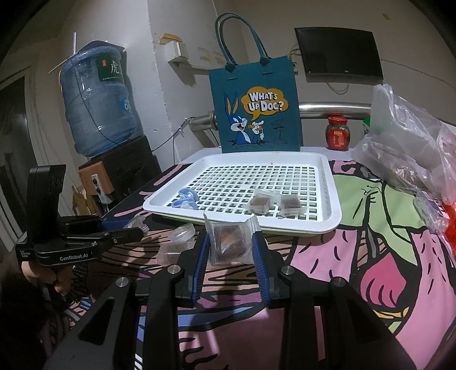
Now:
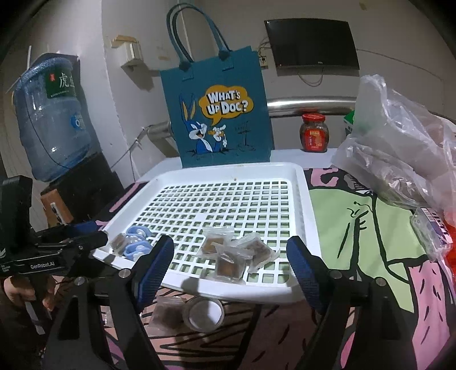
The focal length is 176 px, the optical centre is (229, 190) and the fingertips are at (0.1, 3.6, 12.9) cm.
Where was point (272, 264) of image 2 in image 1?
[304, 215]
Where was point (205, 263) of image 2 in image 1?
[252, 214]
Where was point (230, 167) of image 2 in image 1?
[268, 153]
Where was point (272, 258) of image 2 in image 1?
[304, 212]
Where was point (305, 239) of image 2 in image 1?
[329, 204]
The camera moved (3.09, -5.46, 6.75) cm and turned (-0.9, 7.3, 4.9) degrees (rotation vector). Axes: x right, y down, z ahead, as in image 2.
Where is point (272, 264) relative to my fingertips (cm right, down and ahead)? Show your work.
Match in image 1: (304, 215)
Lens distortion: too large to triangulate
Depth ≈ 17.2 cm
Right of the camera ≈ 4.7 cm
Down from the camera ≈ 7.8 cm
From the fingertips = (right, down, depth) - fingertips = (4.7, 7.8, 17.2) - (0.1, 3.6, 12.9) = (4.6, 4.2, 4.3) cm
Between the fingers? no
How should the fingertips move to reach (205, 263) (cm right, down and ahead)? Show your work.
Match in image 1: (252, 214)
Lens distortion: too large to triangulate
Depth ≈ 19.0 cm
Right of the camera ≈ -2.8 cm
Down from the camera ≈ 8.4 cm
From the fingertips = (right, down, depth) - fingertips = (-2.8, 8.4, 19.0) - (0.1, 3.6, 12.9) = (-2.9, 4.8, 6.1) cm
Between the fingers? no
